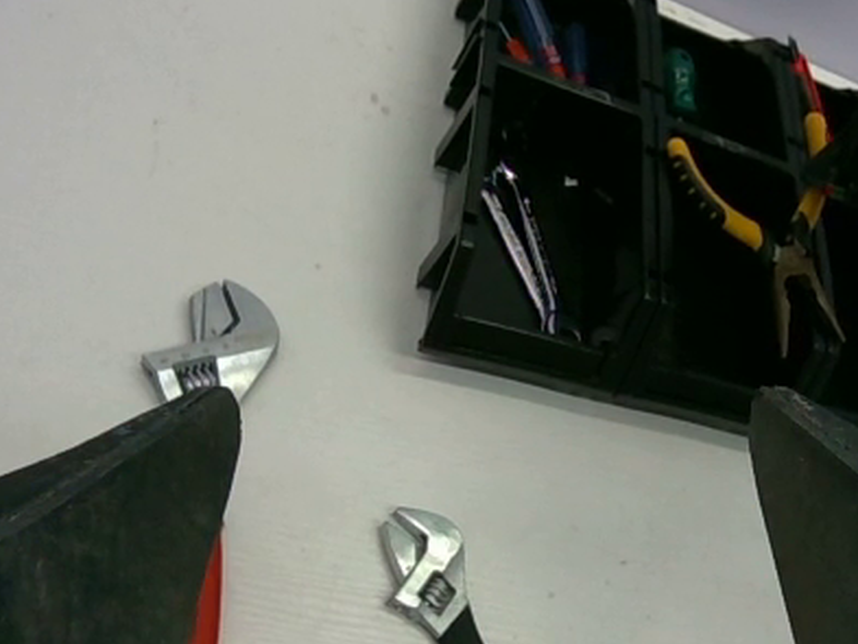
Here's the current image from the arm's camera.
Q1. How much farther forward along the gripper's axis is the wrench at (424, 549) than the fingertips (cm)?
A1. Looks like 9.7 cm.

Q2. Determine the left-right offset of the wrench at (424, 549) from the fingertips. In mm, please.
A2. Probably 45 mm to the left.

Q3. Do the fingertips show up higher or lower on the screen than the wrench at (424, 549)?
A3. In the picture, the fingertips appear higher than the wrench at (424, 549).

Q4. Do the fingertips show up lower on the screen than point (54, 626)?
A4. No.

